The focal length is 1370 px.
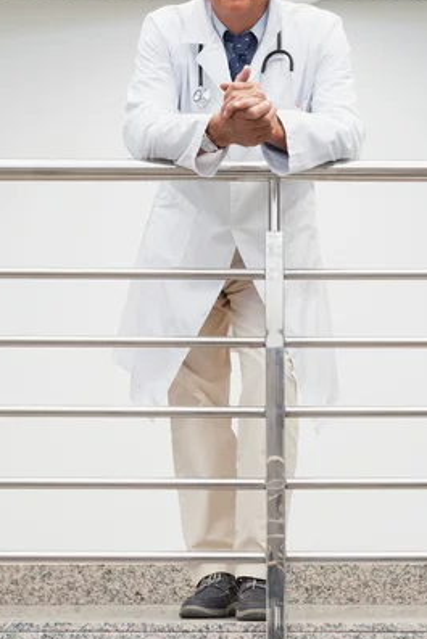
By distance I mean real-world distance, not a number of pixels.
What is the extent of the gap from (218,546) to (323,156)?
714mm

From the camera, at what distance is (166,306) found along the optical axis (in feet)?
8.10

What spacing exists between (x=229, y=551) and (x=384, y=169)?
68 centimetres

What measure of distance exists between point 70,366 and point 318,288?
2.09 metres

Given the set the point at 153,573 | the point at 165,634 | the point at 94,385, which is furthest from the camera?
the point at 94,385

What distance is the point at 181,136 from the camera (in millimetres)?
2265

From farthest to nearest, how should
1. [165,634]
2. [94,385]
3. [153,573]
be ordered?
[94,385]
[153,573]
[165,634]

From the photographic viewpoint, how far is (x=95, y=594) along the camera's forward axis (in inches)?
145

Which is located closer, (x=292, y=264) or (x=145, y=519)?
(x=292, y=264)

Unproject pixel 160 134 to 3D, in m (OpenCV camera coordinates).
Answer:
(-0.09, -0.31, 2.29)

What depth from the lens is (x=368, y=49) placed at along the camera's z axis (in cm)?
458

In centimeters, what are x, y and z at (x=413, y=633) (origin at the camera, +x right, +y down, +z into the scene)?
(32, 50, 217)

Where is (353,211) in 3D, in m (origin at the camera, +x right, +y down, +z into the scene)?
(0.46, -0.36, 4.50)

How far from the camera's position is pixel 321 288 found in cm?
247

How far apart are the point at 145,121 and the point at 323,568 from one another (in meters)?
1.76

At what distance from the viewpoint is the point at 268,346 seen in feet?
7.39

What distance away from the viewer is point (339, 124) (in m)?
2.31

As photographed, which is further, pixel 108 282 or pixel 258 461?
pixel 108 282

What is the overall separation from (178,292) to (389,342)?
0.43m

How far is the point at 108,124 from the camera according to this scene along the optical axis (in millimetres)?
4579

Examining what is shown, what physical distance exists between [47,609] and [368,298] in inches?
87.4

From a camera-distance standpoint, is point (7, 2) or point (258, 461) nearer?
point (258, 461)

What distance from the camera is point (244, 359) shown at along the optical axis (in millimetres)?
2489
